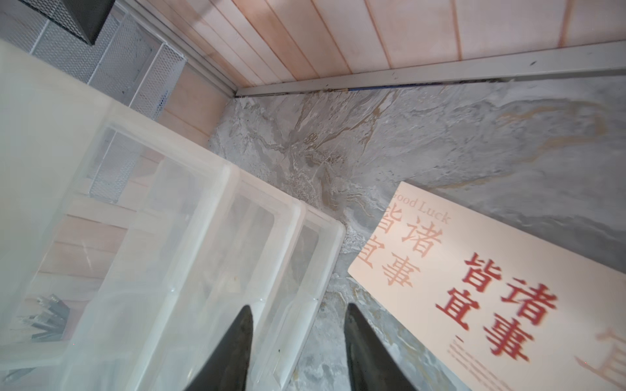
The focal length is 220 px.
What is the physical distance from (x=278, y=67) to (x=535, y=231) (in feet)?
1.371

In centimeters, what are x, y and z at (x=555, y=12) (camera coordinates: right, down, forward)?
(19.5, -12.8, 16.7)

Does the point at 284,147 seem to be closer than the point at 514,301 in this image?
No

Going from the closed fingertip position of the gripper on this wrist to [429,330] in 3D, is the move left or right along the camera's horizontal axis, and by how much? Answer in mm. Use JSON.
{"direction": "right", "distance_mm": 89}

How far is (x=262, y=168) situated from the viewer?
0.379 m

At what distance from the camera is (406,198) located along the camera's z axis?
0.193 metres

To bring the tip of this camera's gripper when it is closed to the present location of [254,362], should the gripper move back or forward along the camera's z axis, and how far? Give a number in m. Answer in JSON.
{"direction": "back", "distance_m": 0.031}

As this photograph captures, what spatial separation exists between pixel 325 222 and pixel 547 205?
15.5 cm

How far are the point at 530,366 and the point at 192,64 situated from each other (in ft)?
2.243

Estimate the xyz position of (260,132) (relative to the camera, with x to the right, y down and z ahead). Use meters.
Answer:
(-0.077, -0.110, 0.429)

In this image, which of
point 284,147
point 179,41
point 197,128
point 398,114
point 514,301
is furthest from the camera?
point 197,128

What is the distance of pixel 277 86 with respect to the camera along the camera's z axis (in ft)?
1.462

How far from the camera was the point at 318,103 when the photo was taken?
0.335 m

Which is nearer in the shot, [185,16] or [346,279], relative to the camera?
[346,279]

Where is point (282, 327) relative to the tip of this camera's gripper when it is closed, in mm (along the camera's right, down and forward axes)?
(-19, 83, 138)

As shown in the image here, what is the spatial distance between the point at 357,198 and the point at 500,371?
0.149 meters

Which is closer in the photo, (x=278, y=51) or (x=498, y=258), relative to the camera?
(x=498, y=258)

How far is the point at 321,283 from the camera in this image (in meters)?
0.221

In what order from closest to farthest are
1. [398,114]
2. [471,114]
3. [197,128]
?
[471,114] → [398,114] → [197,128]

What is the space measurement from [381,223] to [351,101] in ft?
0.534

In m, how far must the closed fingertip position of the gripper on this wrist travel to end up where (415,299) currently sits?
0.112

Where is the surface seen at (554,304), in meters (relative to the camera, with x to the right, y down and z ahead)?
(0.140, 0.057, 0.120)

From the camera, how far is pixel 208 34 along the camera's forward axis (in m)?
0.449

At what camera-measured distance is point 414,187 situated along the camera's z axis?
0.630 ft

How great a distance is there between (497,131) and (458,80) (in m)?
0.062

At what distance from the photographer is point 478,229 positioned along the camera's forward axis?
15.3cm

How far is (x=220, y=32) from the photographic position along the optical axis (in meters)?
0.425
